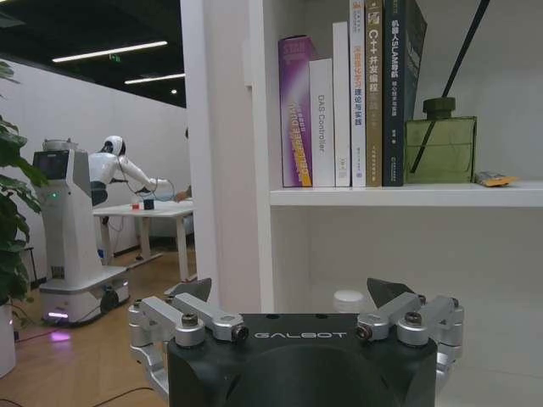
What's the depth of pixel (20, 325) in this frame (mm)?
Pixel (20, 325) sits about 2488 millimeters away.
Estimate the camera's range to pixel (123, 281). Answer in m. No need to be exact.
Depth: 2.81 meters.
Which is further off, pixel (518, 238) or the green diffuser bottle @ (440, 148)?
Probably pixel (518, 238).
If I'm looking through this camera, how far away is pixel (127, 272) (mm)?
About 3649 millimeters.
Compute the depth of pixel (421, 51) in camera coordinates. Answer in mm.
Its depth is about 546 millimeters.
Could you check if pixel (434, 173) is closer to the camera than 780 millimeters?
yes
